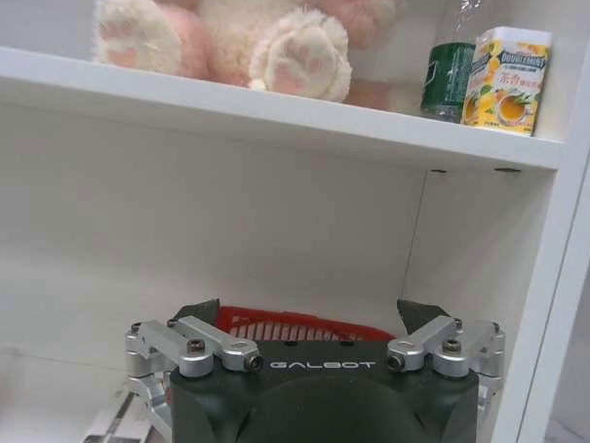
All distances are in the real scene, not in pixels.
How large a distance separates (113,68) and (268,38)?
103mm

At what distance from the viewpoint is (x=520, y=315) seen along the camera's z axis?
265 millimetres

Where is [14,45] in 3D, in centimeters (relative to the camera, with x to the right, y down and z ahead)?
(-34.2, -21.5, 45.7)

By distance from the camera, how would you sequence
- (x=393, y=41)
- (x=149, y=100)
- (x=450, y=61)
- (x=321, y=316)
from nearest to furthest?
(x=149, y=100), (x=450, y=61), (x=393, y=41), (x=321, y=316)

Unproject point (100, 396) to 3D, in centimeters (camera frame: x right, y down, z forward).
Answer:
(-23.0, 20.8, 44.8)

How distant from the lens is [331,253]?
0.493m

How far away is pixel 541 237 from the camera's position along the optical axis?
0.256 m

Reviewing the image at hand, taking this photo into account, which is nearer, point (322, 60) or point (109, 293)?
point (322, 60)

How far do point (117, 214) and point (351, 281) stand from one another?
0.313 meters

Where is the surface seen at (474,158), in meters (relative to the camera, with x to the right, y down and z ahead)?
(0.126, -0.044, 0.267)

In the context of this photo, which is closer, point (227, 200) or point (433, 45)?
point (433, 45)

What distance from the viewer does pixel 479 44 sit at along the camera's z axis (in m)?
0.297

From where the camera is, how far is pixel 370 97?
1.362 ft

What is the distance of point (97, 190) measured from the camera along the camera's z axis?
18.83 inches

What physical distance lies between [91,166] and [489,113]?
17.47 inches

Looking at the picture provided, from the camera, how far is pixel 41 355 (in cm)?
50.4

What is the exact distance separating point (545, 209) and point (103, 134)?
46.9cm

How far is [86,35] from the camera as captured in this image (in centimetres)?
45.6

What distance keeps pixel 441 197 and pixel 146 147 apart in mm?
358

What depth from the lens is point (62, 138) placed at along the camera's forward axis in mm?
469

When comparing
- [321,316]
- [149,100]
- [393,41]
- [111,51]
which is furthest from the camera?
[321,316]

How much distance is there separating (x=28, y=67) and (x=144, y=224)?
27.1cm

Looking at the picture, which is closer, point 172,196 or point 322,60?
point 322,60
